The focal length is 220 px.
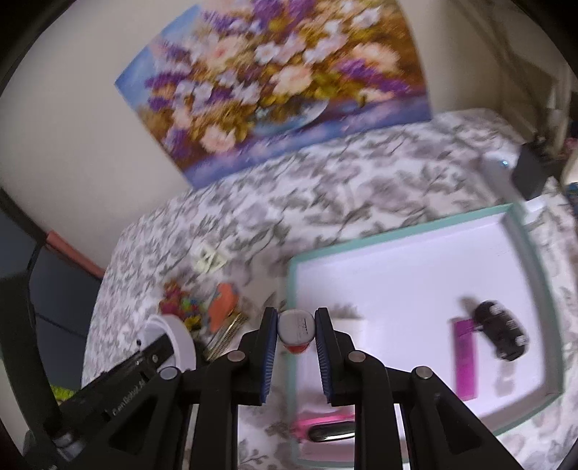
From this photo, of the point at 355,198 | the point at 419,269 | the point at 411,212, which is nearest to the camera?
the point at 419,269

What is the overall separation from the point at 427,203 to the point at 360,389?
0.885 ft

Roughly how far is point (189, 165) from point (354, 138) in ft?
1.27

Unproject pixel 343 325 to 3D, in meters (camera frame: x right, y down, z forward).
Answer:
(0.056, 0.093, 0.213)

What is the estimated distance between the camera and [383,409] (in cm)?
4.5

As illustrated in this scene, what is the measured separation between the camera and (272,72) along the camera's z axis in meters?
0.33

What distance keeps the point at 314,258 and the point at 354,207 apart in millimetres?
99

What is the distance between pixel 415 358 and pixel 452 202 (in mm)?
202

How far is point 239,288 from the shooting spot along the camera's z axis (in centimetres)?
31.1

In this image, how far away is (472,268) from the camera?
18.2 centimetres

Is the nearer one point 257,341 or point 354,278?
point 257,341

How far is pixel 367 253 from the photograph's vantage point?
24.9cm

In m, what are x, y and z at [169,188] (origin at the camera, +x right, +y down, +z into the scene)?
(-0.378, -0.153, 0.624)

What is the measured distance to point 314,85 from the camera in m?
0.34

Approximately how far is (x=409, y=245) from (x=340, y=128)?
0.28m

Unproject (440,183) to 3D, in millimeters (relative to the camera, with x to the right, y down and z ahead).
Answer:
(213, -77, 258)

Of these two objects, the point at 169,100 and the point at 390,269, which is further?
the point at 169,100

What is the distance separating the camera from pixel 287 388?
204 millimetres

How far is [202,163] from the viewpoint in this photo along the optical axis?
0.50 m

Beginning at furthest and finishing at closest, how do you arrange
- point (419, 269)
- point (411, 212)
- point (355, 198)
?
1. point (355, 198)
2. point (411, 212)
3. point (419, 269)

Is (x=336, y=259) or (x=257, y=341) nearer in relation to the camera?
(x=257, y=341)

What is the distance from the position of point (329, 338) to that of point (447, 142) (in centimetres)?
38.9

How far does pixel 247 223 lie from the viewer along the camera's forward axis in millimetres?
371
